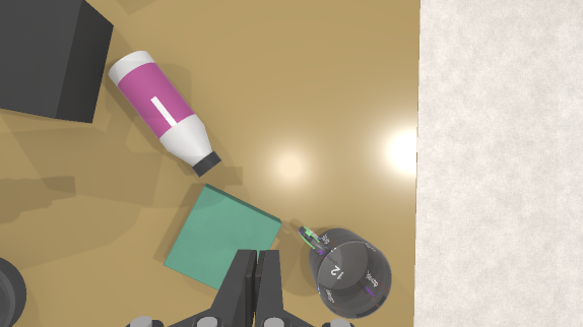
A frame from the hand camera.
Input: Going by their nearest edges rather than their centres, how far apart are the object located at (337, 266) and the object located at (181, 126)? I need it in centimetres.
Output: About 11 centimetres.
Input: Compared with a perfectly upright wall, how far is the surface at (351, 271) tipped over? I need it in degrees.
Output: About 90 degrees.
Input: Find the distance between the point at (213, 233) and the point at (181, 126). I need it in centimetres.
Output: About 12 centimetres.
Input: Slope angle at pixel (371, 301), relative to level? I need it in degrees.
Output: About 88 degrees.
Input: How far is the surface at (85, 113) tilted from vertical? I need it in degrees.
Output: About 0 degrees.
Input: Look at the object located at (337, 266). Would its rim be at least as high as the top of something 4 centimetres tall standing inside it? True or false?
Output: True.
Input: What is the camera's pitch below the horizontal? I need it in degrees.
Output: About 82 degrees.
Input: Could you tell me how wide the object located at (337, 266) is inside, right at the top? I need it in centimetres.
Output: About 7 centimetres.
